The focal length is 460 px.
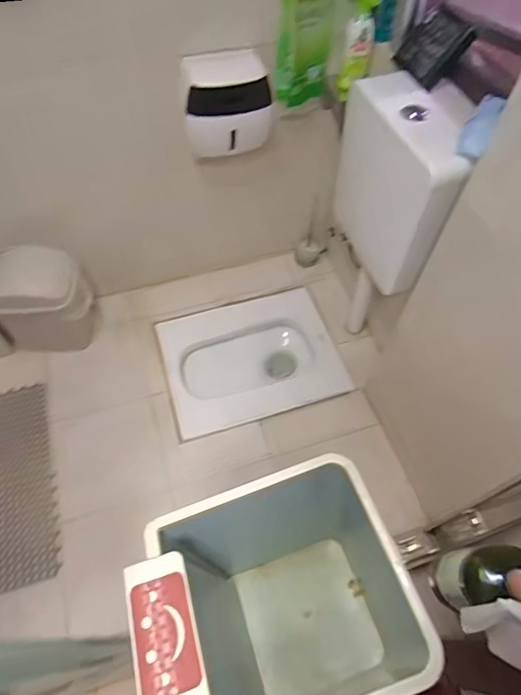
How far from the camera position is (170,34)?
1.393 m

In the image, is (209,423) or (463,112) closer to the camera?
(463,112)

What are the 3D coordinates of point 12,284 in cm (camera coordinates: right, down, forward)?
(-71.9, -18.2, 130.5)

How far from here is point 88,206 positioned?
153.4 cm

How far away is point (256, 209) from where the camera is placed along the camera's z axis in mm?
1509

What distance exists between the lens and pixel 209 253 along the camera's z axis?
159.9cm

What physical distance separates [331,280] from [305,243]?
0.167m

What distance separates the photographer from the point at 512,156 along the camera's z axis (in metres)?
0.706

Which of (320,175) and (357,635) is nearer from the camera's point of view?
(357,635)

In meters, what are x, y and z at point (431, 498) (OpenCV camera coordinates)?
(0.465, 0.409, 1.277)

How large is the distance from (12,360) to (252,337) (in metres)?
0.813

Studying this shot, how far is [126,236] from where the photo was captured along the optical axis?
62.56 inches

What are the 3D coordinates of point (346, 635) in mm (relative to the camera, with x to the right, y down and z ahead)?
(124, 413, 682)

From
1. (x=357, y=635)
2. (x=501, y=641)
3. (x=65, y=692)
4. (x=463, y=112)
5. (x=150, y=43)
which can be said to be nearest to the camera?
(x=501, y=641)

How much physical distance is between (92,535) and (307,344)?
87.2 cm

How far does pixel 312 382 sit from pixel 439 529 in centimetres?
57.2

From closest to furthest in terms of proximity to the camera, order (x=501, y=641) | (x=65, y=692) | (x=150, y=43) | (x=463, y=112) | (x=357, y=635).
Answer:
(x=501, y=641) < (x=357, y=635) < (x=463, y=112) < (x=65, y=692) < (x=150, y=43)

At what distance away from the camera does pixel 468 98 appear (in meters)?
0.909

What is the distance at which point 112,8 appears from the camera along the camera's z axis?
1.345m

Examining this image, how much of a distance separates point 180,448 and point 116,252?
0.725 meters

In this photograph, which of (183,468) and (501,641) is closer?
(501,641)

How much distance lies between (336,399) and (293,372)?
246 millimetres

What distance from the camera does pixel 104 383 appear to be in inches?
58.19
